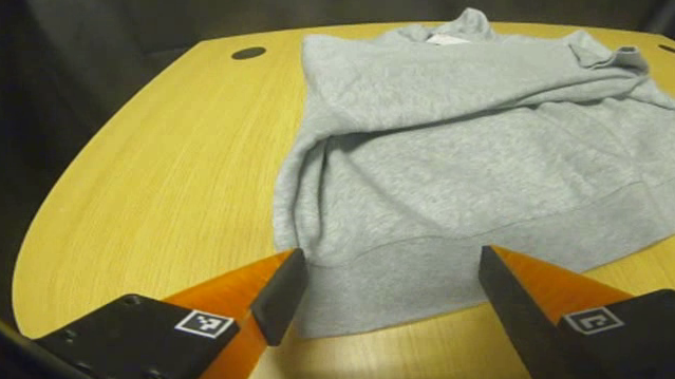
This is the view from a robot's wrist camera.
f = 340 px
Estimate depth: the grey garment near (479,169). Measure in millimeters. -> Around 218 millimetres
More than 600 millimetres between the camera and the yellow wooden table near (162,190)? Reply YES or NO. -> NO
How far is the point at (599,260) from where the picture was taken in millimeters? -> Around 146 millimetres
